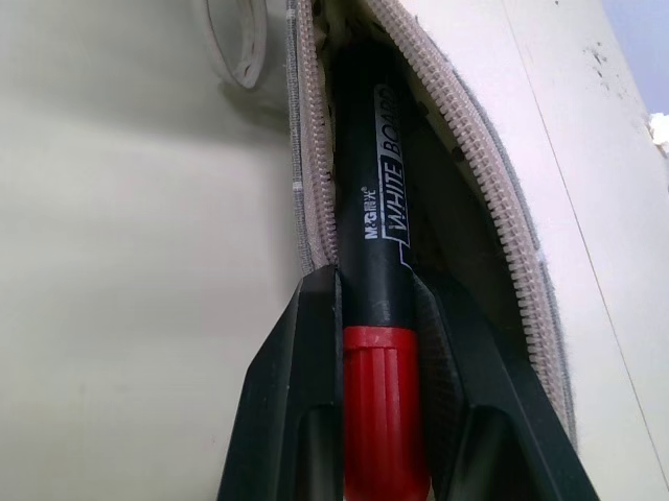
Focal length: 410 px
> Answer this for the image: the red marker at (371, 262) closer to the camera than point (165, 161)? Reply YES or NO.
YES.
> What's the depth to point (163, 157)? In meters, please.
It's 0.121 meters away.
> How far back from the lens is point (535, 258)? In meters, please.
0.078 meters.
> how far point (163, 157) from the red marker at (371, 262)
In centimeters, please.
I get 7.3 centimeters.
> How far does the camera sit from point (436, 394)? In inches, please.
I'd estimate 2.8 inches.
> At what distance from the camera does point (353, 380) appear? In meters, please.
It's 0.076 meters away.
